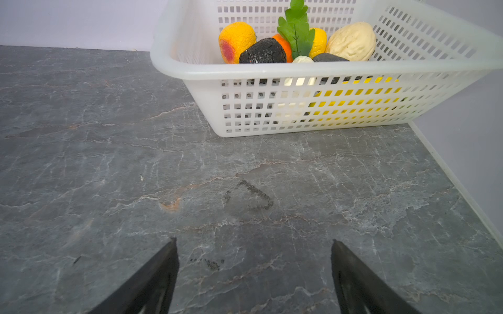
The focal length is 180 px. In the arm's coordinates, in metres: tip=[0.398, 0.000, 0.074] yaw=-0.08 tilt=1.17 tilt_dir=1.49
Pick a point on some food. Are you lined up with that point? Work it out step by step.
Food: at (238, 38)
Spot straight below the gripper: (251, 271)
Error right in the picture ≈ -0.022 m
Error up in the picture ≈ 0.270 m
Picture right, in the arm's axes = (cos(yaw), sin(yaw)) = (cos(-0.08), sin(-0.08)) = (0.997, -0.080)
Picture up, in the arm's axes = (-sin(yaw), cos(yaw)) = (0.080, 0.997)
Move = error right * picture right + error up * picture up = -0.022 * (0.997, -0.080) + 0.270 * (0.080, 0.997) = (0.000, 0.271) m
Target = tip + move = (0.398, 0.000) + (0.000, 0.271) = (0.398, 0.271) m
Distance to move = sqrt(0.000^2 + 0.271^2) = 0.271 m
Lined up (within 0.02 m)? 0.271 >= 0.02, so no
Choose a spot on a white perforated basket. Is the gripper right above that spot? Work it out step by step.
White perforated basket: at (433, 54)
Spot straight below the gripper: (251, 271)
Error right in the picture ≈ 0.245 m
Error up in the picture ≈ 0.223 m
Picture right, in the arm's axes = (cos(yaw), sin(yaw)) = (cos(-0.08), sin(-0.08)) = (0.997, -0.080)
Picture up, in the arm's axes = (-sin(yaw), cos(yaw)) = (0.080, 0.997)
Move = error right * picture right + error up * picture up = 0.245 * (0.997, -0.080) + 0.223 * (0.080, 0.997) = (0.262, 0.203) m
Target = tip + move = (0.398, 0.000) + (0.262, 0.203) = (0.660, 0.203) m
Distance to move = sqrt(0.262^2 + 0.203^2) = 0.331 m
Lined up (within 0.02 m)? 0.331 >= 0.02, so no
